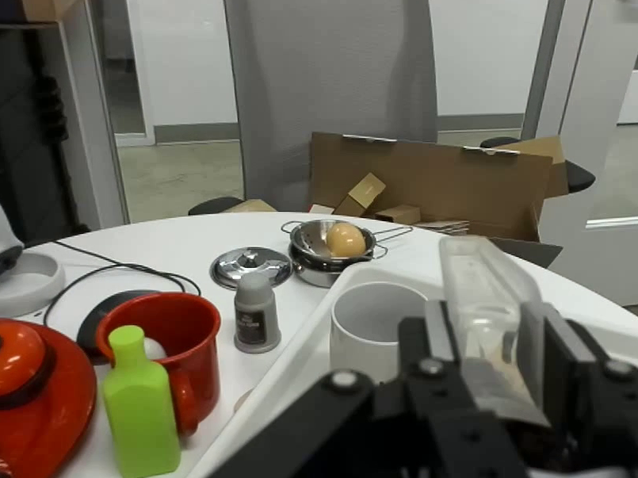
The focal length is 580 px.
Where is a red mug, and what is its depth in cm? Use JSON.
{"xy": [175, 317], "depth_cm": 49.6}
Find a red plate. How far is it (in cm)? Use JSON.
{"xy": [38, 430], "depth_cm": 46.8}
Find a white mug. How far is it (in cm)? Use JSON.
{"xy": [372, 305], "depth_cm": 49.3}
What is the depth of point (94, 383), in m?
0.491
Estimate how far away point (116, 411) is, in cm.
40.1
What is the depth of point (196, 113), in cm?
287.5
